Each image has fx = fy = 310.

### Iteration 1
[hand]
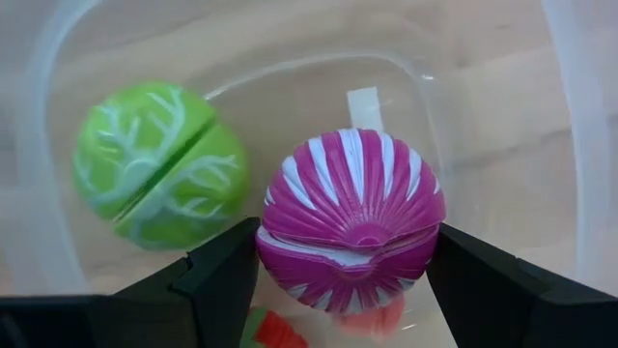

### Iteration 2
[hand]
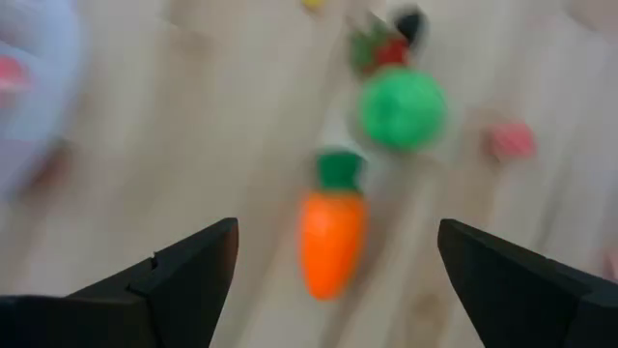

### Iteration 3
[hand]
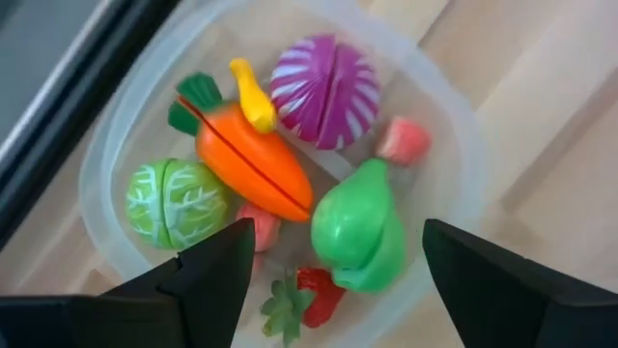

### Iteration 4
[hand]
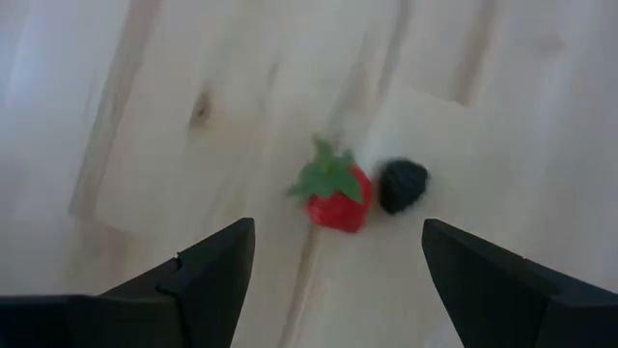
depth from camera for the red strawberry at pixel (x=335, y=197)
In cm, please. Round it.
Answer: Around 14 cm
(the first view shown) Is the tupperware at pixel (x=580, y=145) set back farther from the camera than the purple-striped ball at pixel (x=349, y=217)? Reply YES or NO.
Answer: YES
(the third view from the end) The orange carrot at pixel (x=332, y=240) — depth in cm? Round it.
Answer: Around 18 cm
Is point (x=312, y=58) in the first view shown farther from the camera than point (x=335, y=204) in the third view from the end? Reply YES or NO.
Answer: NO
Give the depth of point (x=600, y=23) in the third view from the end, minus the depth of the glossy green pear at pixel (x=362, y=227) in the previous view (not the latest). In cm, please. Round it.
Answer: 10 cm
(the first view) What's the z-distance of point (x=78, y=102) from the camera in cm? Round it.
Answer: Around 13 cm
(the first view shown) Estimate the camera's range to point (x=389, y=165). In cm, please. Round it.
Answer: Around 8 cm
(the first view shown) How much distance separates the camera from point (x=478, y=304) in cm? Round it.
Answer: Around 7 cm
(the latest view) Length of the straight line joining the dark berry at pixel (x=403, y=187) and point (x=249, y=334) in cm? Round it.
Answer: Around 11 cm
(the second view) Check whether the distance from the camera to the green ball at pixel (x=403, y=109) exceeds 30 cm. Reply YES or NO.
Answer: NO
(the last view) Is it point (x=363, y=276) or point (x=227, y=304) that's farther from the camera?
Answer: Point (x=363, y=276)
